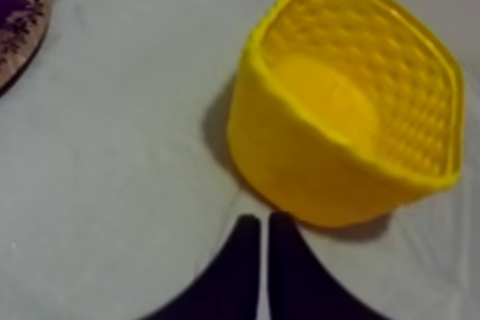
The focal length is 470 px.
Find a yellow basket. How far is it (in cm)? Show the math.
Position in the image: (309, 149)
Opposite edges: (253, 32), (435, 190)
Apparent span = sqrt((435 - 253)^2 + (190 - 32)^2) = 241 px
Actual span ≈ 15.9 cm
Depth = focal length * actual span / apparent span = 470 * 15.9 / 241 = 31.0 cm
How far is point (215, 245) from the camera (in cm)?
31.5
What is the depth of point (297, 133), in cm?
28.4
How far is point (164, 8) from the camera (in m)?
0.438
